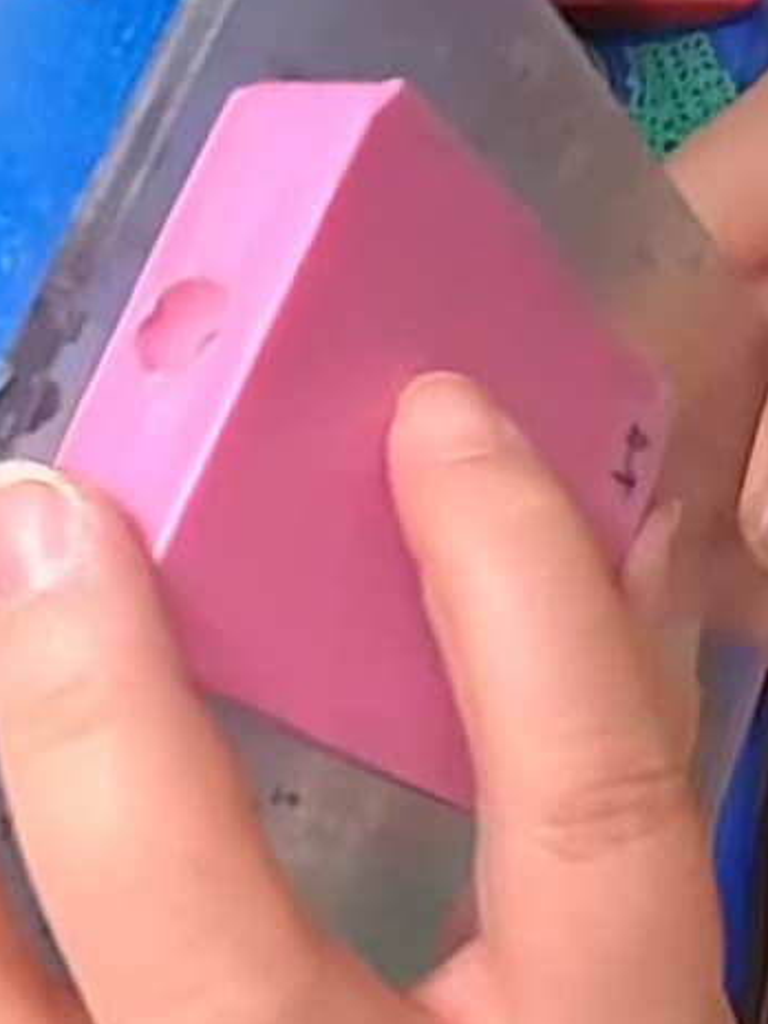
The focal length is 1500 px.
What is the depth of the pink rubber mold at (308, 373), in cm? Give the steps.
Edge pixels: (477, 156), (208, 693)
Real size: about 6.3 cm
Size in the image = sqrt((477 - 208)^2 + (693 - 156)^2) = 601 px
Depth = focal length * real size / size in the image = 1500 * 6.3 / 601 = 15.7 cm
